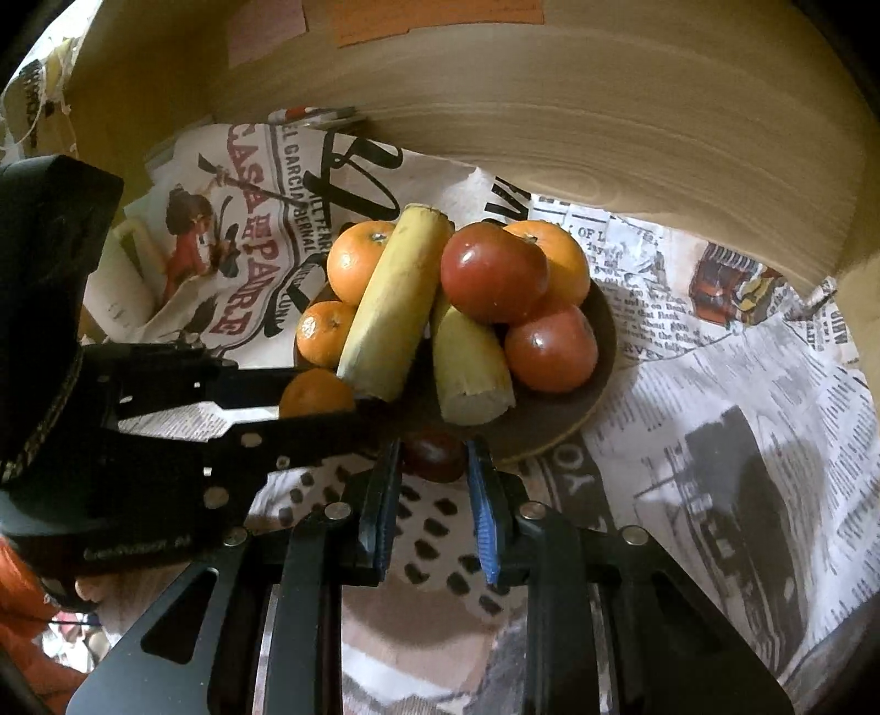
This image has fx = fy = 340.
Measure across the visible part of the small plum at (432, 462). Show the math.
Actual size ≈ 1.8 cm
Opposite edges: (430, 480), (436, 432)
Size in pixels = sqrt((436 - 430)^2 + (480 - 432)^2) = 48 px
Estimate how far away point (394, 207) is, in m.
0.274
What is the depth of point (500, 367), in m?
0.149
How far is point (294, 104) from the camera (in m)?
0.290
